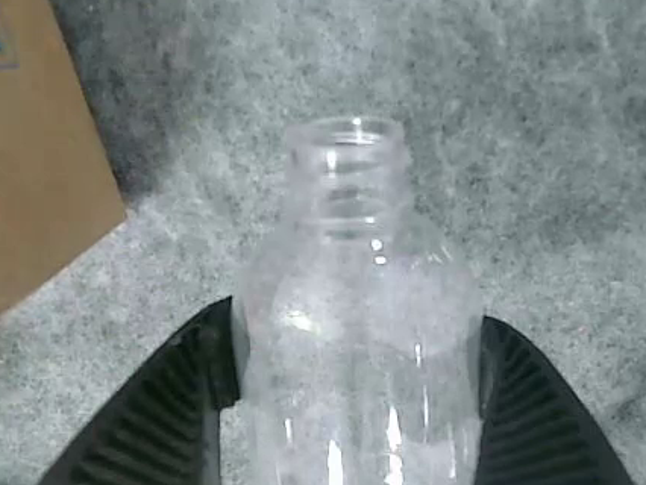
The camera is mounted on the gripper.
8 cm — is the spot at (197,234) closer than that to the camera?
no
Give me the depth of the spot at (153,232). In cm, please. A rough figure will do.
15
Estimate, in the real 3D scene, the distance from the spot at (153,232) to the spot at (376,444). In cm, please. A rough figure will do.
7
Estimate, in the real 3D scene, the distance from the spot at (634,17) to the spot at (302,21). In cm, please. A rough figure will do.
6
